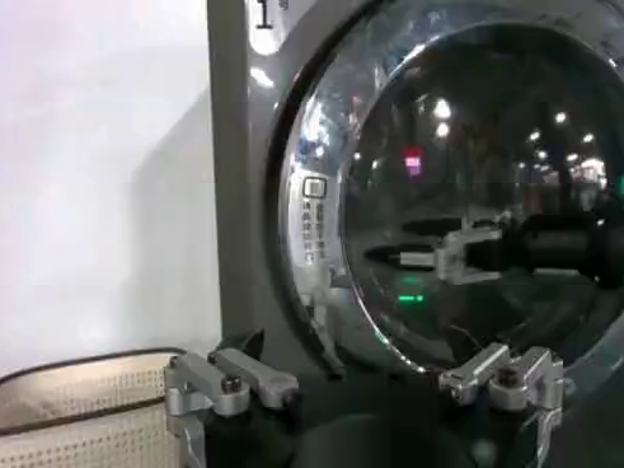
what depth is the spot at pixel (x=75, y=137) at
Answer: 122.7 cm
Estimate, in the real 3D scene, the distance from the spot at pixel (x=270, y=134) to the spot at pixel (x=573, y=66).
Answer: 38.4 cm
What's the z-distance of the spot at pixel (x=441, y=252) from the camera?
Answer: 32.3 cm
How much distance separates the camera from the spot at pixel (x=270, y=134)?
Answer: 48.4 cm
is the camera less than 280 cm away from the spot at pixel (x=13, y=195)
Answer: yes
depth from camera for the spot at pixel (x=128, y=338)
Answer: 126.0 cm
